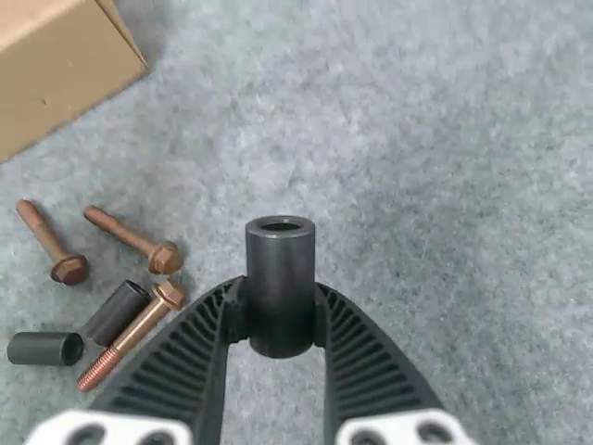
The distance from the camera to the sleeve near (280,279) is 4 inches.
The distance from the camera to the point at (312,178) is 10 inches.
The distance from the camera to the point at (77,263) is 10 inches.
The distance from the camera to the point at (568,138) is 10 inches.
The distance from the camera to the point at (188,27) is 12 inches.
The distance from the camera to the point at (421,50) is 11 inches.
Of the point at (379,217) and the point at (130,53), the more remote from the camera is the point at (130,53).
